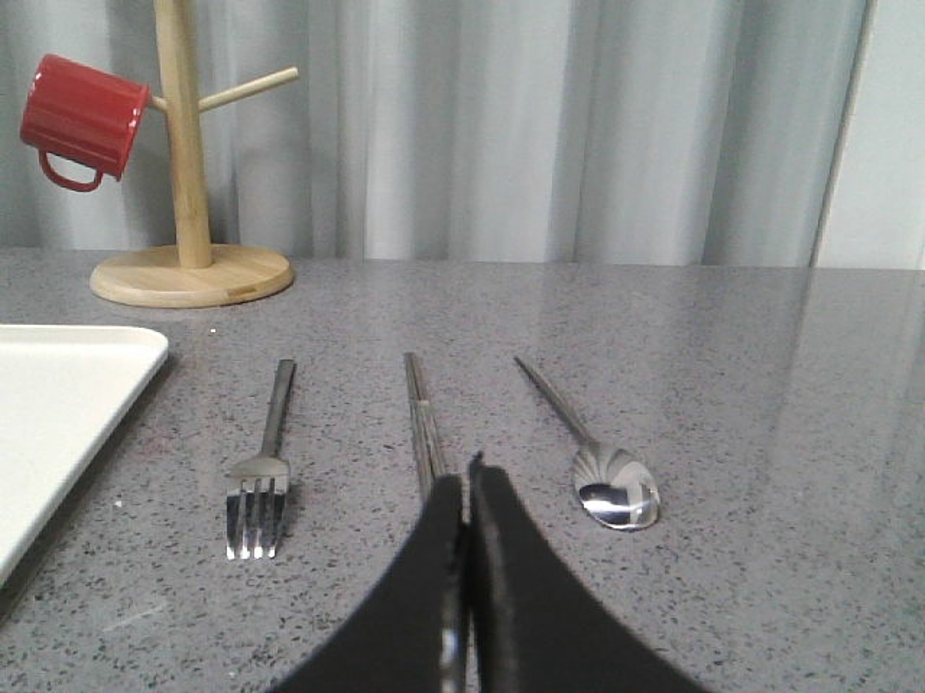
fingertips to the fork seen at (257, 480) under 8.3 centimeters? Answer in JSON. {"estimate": false}
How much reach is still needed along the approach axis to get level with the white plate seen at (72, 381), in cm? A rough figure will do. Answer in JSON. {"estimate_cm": 26}
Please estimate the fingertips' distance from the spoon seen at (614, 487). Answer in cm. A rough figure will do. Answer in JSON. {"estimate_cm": 21}
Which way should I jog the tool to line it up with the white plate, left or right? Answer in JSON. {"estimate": "left"}
